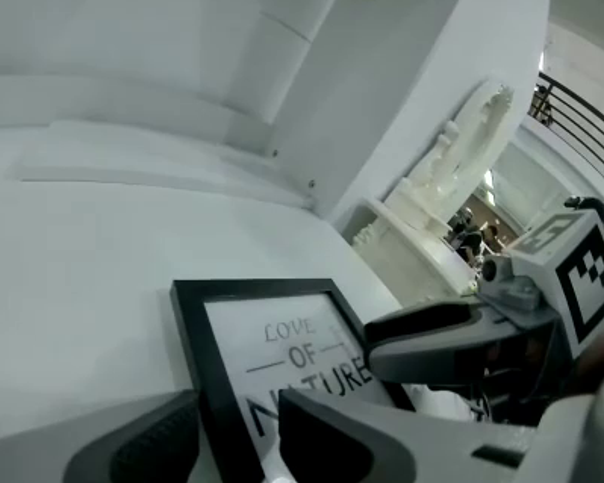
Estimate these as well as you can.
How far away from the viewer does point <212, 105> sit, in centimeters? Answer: 37.9
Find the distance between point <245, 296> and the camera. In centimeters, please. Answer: 14.6
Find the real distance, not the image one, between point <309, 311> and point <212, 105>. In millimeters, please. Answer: 405
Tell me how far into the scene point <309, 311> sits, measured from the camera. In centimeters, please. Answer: 16.6
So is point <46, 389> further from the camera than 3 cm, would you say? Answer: Yes
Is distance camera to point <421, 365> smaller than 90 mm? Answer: No
